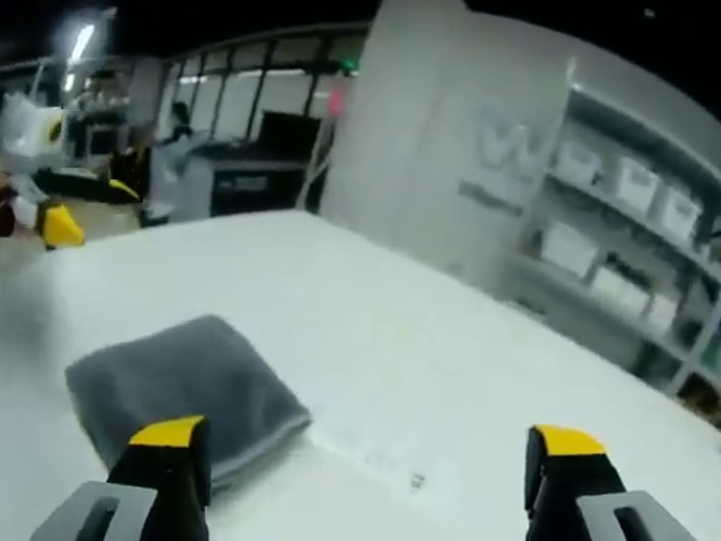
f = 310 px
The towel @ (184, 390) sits 20.8 centimetres from the camera.
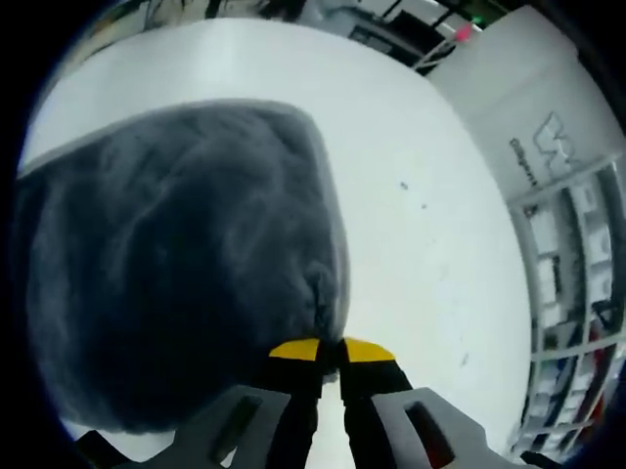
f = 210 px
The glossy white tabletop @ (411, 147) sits 25.4 centimetres from the camera.
